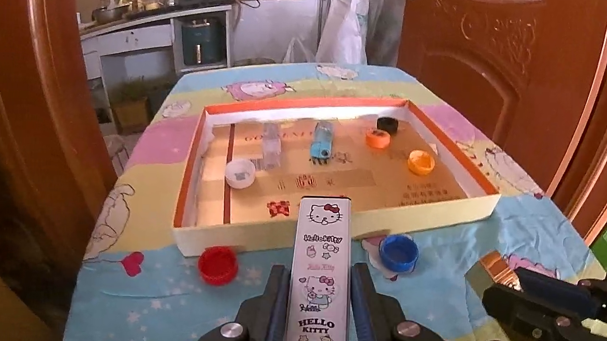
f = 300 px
- lens-to-red cap seen at (217,266) distance: 8 inches.
- estimated 3D distance, the shallow orange-rimmed tray seen at (449,213) to the white Hello Kitty box seen at (321,275): 7 inches.
- nearer of the black cap seen at (388,124) and the blue tube: The blue tube.
- real distance the white cap seen at (240,173) to the blue tube seen at (323,144): 4 inches.
- depth to the kitchen counter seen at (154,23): 49 inches.
